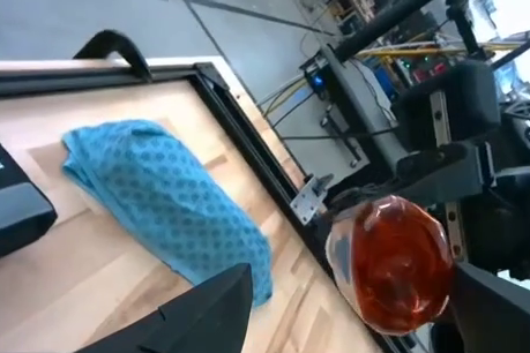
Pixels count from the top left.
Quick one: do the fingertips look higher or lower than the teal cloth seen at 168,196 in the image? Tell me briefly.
In the image, the fingertips appear lower than the teal cloth seen at 168,196.
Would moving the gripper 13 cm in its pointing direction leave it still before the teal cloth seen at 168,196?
Yes.
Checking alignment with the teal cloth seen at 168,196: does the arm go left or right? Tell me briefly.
I'd say left.
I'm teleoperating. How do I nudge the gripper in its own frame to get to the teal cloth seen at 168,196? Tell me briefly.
You'd move 17.4 cm left, 6.6 cm down and 28.4 cm forward.
